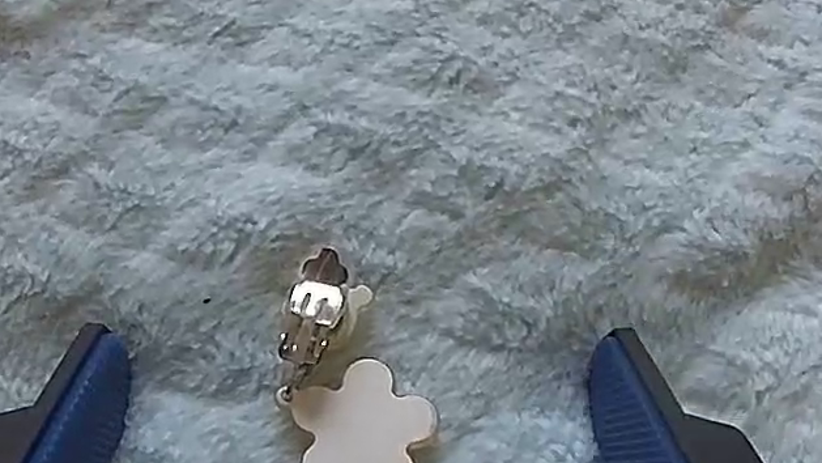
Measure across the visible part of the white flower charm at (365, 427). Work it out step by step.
Physical size ≈ 1.8 cm
Edge pixels: (301, 427), (437, 427)
Size in the image = 437 - 301 = 136 px
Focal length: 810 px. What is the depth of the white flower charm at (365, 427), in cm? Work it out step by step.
Depth = focal length · physical size / size in the image = 810 · 1.8 / 136 = 10.7 cm
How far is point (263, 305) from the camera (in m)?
0.115
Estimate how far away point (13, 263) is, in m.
0.118
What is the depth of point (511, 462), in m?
0.103
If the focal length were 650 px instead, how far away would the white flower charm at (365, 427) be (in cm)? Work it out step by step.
Depth = focal length · physical size / size in the image = 650 · 1.8 / 136 = 8.6 cm
